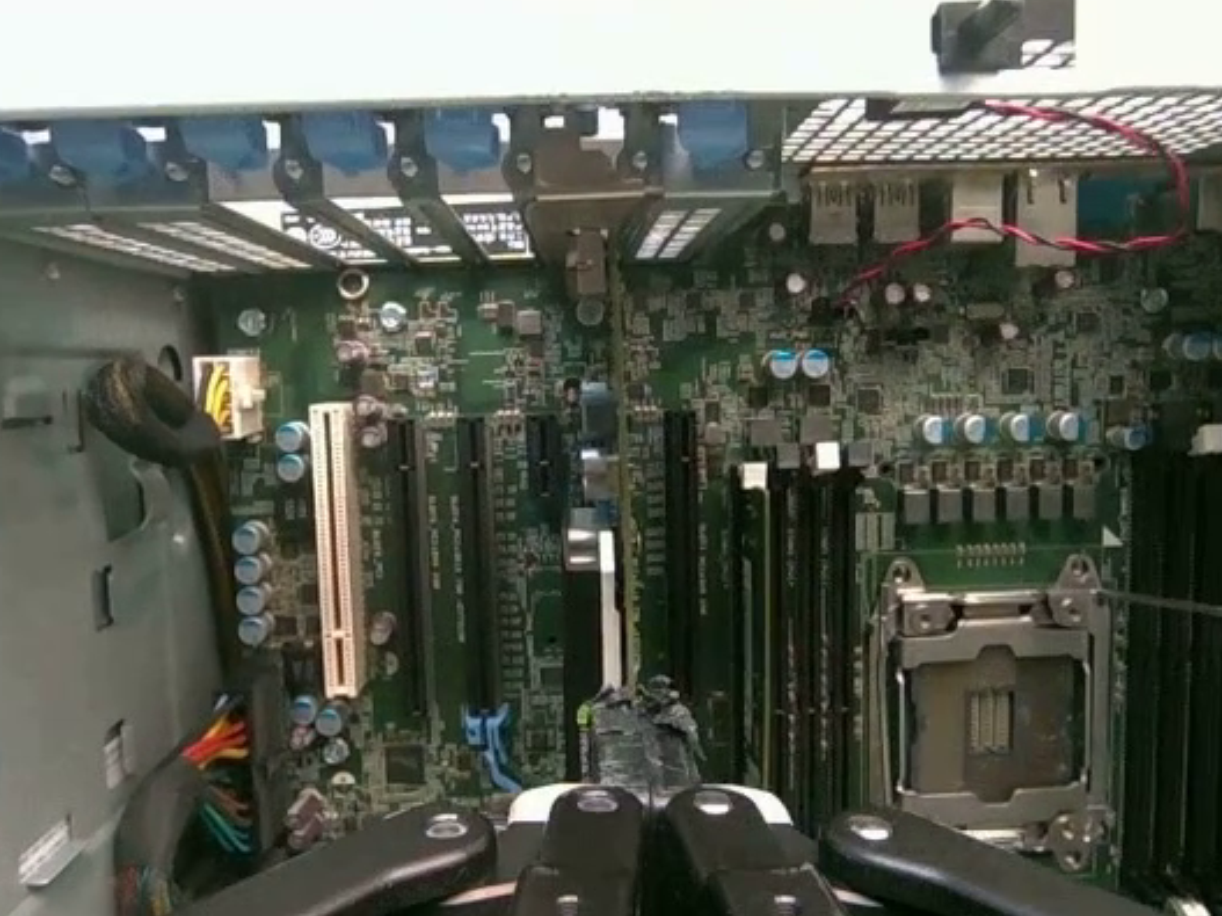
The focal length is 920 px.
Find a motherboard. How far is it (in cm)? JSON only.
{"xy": [759, 504], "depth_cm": 25.4}
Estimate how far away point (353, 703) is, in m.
0.280
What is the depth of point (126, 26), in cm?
12.0
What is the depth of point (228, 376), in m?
0.249
